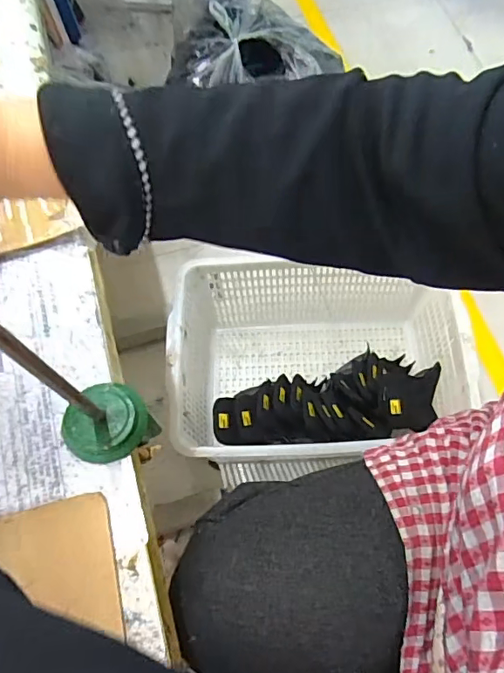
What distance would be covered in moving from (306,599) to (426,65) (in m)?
1.79

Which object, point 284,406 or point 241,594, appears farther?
point 284,406

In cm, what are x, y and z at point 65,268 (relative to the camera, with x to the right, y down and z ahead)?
(-16.2, -5.9, 47.8)

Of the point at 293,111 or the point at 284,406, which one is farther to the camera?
the point at 284,406

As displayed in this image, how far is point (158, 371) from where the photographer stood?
123.2 cm

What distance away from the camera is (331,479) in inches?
18.78

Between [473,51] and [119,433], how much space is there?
6.276 feet

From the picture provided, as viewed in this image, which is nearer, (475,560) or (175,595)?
(475,560)

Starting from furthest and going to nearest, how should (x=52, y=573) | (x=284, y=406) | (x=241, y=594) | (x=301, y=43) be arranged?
(x=301, y=43), (x=284, y=406), (x=241, y=594), (x=52, y=573)

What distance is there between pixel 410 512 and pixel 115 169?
348mm

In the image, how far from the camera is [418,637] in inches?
15.53

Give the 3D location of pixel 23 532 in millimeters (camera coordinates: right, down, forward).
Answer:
(-160, 141, 379)

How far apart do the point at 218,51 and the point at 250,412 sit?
32.57 inches

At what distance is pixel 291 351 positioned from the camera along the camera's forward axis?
4.010ft

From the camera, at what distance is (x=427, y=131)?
267 mm

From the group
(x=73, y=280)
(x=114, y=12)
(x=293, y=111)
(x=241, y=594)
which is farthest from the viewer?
(x=114, y=12)

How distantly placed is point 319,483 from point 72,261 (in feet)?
1.01

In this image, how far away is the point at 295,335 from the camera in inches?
48.85

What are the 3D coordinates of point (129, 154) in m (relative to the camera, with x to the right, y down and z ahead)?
(-0.065, -0.099, 0.294)

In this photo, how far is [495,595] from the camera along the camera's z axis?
0.765 ft

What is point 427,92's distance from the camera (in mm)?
288

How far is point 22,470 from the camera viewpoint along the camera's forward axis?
0.40 m

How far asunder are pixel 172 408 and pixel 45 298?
506mm
